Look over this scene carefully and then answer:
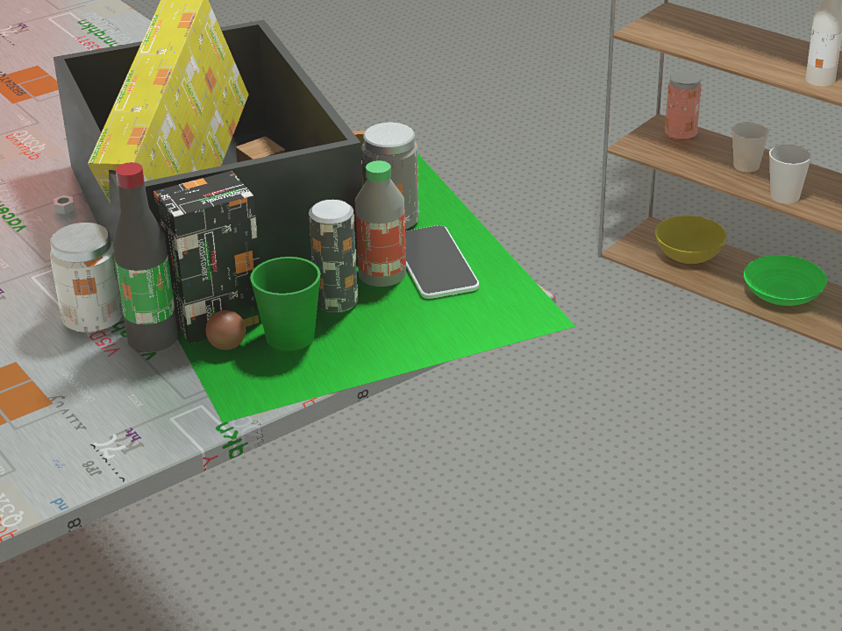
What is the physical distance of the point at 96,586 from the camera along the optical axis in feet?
9.533

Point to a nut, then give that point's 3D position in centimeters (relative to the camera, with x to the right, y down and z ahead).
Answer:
(64,204), at (-48.1, -15.0, 214.4)

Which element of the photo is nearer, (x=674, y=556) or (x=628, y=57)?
(x=674, y=556)

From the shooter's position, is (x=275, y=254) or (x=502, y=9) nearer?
(x=275, y=254)

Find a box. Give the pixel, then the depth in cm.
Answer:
(210,250), 183.8 cm

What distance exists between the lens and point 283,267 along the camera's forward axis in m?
1.886

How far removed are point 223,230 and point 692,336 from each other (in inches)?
74.23

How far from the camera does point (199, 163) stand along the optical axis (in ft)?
6.732

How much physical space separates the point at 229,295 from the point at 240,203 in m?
0.122

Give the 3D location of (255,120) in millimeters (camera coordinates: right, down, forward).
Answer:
(-241, -285, 2317)

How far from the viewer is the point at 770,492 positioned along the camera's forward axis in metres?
3.086

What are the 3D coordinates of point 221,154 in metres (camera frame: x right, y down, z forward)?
(-0.266, -0.214, 2.114)

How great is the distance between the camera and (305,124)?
2.119m

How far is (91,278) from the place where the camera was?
1868 mm

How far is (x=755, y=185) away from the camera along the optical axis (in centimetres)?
348.7

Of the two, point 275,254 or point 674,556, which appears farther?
point 674,556

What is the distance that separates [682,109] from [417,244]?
1.716m

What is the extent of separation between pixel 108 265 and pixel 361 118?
8.499ft

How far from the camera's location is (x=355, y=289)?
6.356 feet
